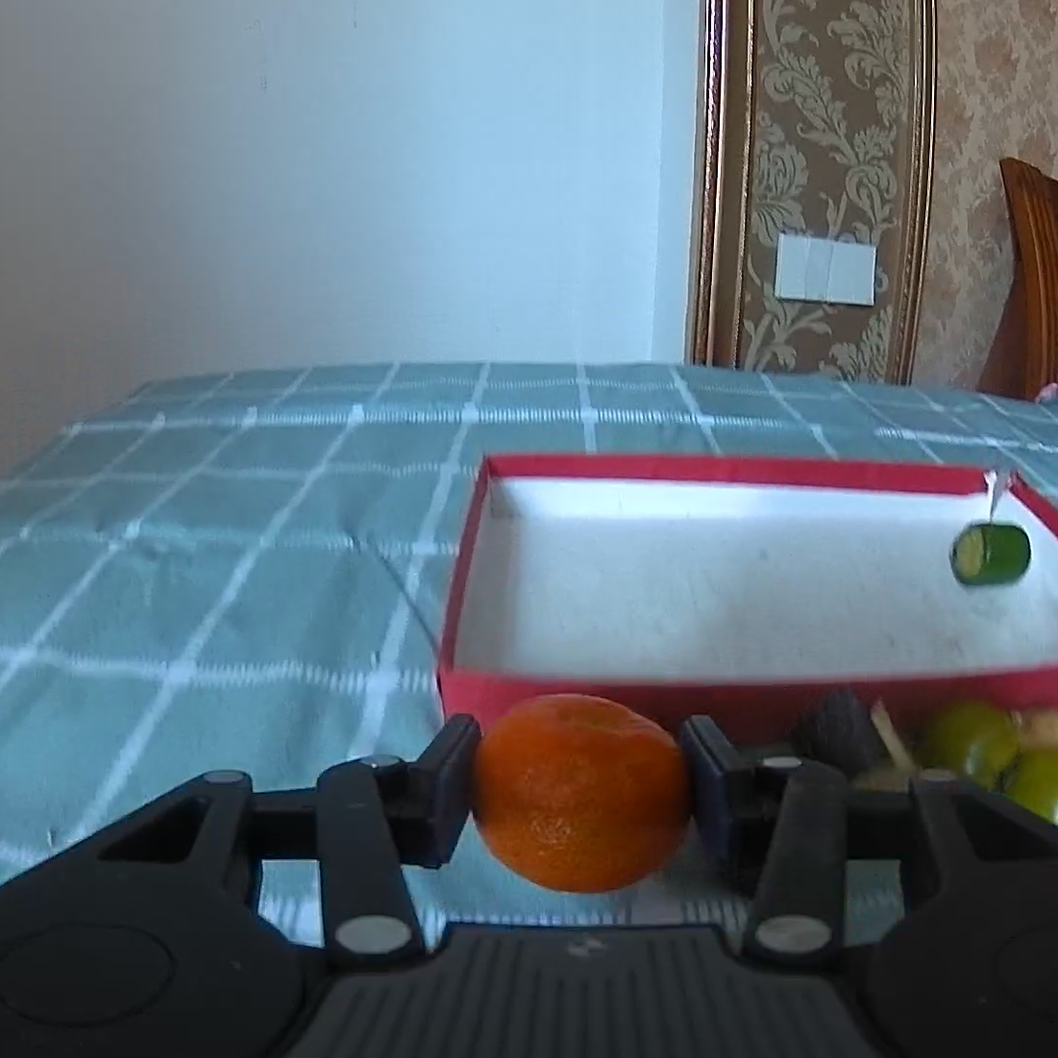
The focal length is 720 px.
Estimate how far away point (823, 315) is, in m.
0.931
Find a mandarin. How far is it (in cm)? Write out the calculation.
Pixel: (579, 794)
Opposite edges: (475, 794), (689, 794)
Apparent span = 689 - 475 = 214 px
Actual span ≈ 3.9 cm
Depth = focal length * actual span / apparent span = 720 * 3.9 / 214 = 13.1 cm
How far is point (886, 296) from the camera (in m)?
0.951
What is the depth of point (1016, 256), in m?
1.055
